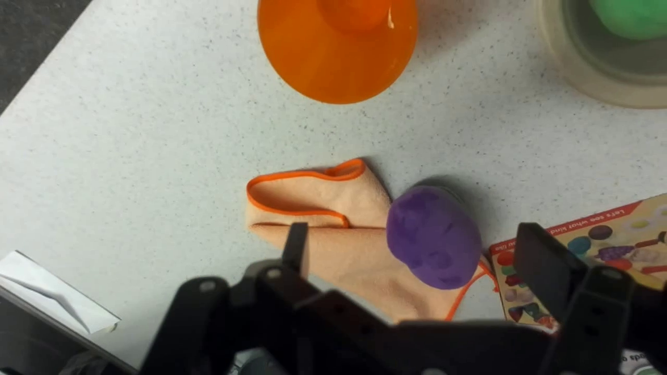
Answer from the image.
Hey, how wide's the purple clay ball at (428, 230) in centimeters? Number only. 8.0
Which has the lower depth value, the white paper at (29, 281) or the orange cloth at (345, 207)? orange cloth
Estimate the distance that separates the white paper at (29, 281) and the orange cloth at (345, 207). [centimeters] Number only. 47.5
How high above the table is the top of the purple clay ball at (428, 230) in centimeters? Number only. 7.3
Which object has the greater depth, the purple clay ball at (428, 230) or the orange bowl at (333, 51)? purple clay ball
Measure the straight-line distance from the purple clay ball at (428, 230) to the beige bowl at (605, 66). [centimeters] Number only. 14.5
